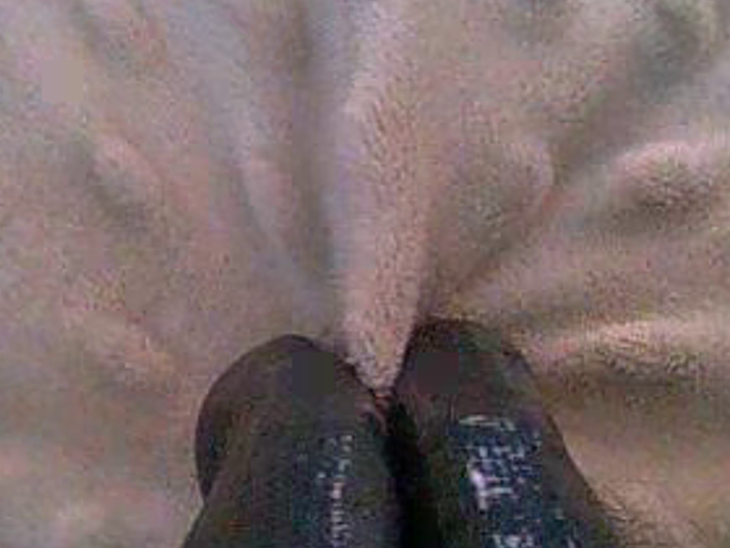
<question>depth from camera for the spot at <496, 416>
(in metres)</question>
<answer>0.075</answer>
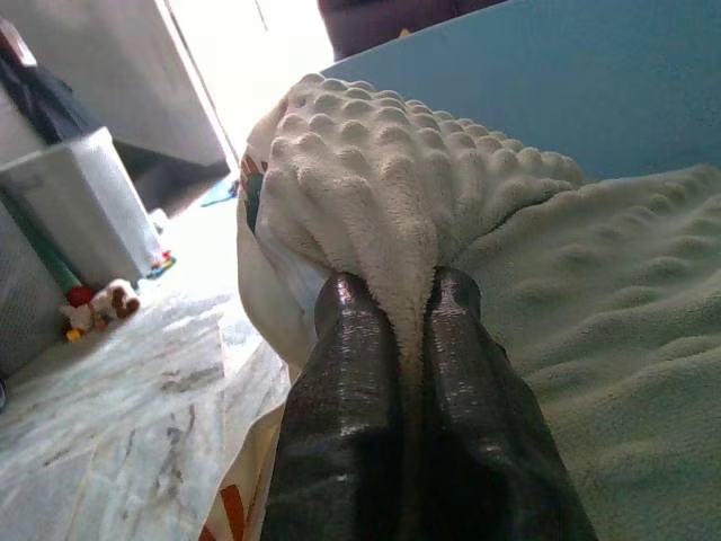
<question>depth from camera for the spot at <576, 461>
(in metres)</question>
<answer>0.080</answer>
